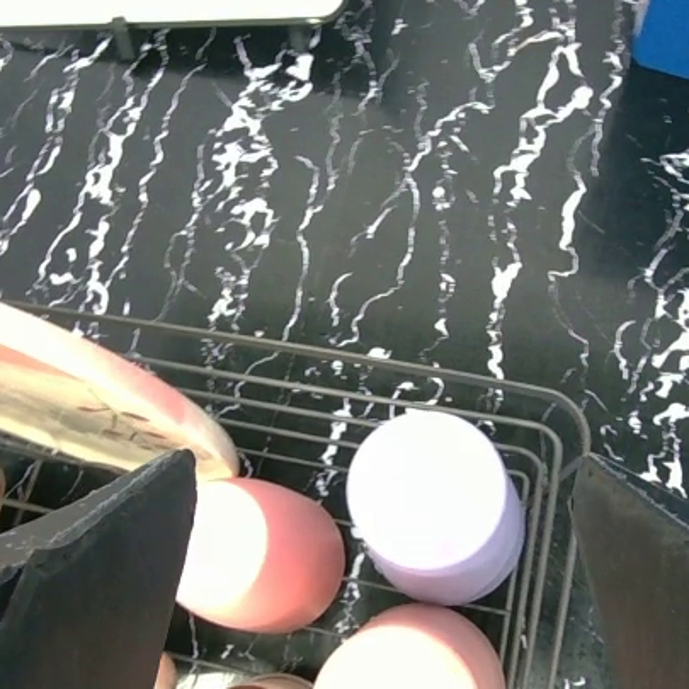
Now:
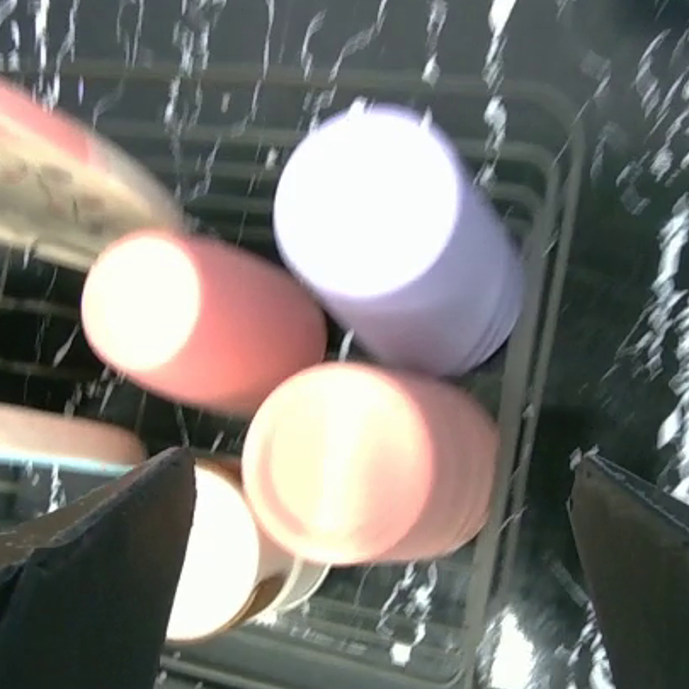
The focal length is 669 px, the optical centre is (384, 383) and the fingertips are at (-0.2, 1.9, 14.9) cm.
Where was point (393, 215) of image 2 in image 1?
[448, 502]
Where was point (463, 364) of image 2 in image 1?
[478, 597]
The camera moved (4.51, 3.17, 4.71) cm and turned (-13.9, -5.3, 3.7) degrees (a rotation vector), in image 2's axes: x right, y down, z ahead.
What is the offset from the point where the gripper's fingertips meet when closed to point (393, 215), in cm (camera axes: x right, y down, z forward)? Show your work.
In image 1: (448, 502)
Lens distortion: small
Without the rotation = (448, 502) rotated by (13.9, 5.3, -3.7) degrees = (513, 333)
Parallax in x = 513 − 393 = 120 px
Pixels from centre = 513 − 384 = 129 px
Depth = (focal length × move right − pixels from centre × move ahead) ÷ parallax = (669 × 4.51 − 129 × 4.71) ÷ 120 = (3017.19 − 607.59) ÷ 120 = 2409.6 ÷ 120 = 20.1 cm
Right of the camera = (x − centre x) × depth ÷ focal length = (393 − 384) × 20.1 ÷ 669 = 0.3 cm
Down from the camera = (y − centre y) × depth ÷ focal length = (215 − 383) × 20.1 ÷ 669 = -5.0 cm
Offset = (right, down, depth) − fingertips = (0.3, -5.0, 20.1) − (-0.2, 1.9, 14.9) = (0.5, -6.9, 5.2) cm
Between the fingers? no
